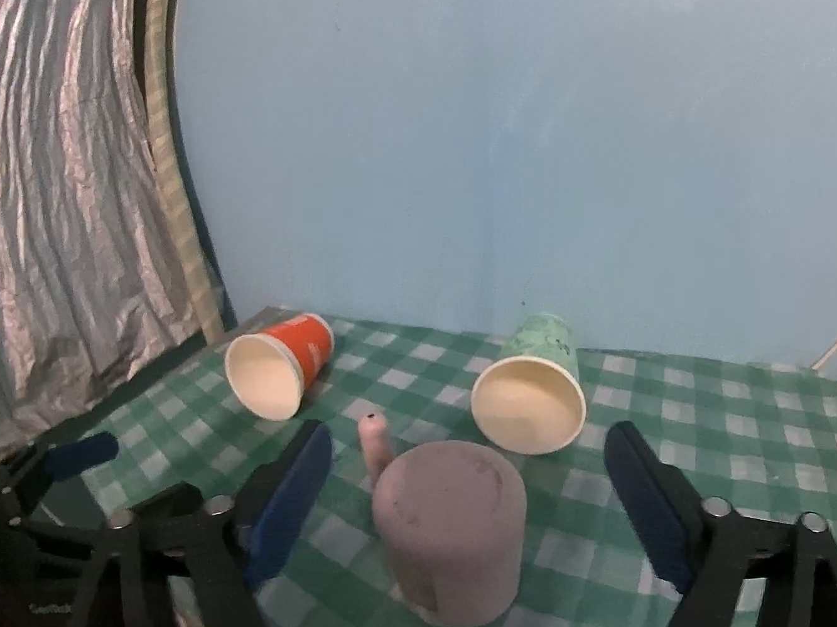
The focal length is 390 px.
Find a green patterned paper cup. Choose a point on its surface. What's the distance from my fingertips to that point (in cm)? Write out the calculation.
Where the fingertips would meet: at (471, 432), depth ≈ 12.9 cm
Green patterned paper cup: at (527, 402), depth ≈ 33.0 cm
Forward = object depth - fingertip depth = 33.0 - 12.9 = 20.1 cm
Right of the fingertips ≈ 4.9 cm
Down from the fingertips ≈ 3.0 cm
Total distance = sqrt(forward^2 + right^2 + down^2) = sqrt(20.1^2 + 4.9^2 + 3.0^2) = 20.9 cm
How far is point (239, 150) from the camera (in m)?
0.47
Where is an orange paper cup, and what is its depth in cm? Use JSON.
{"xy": [272, 365], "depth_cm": 35.7}
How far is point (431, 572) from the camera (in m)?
0.14
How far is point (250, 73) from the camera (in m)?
0.41
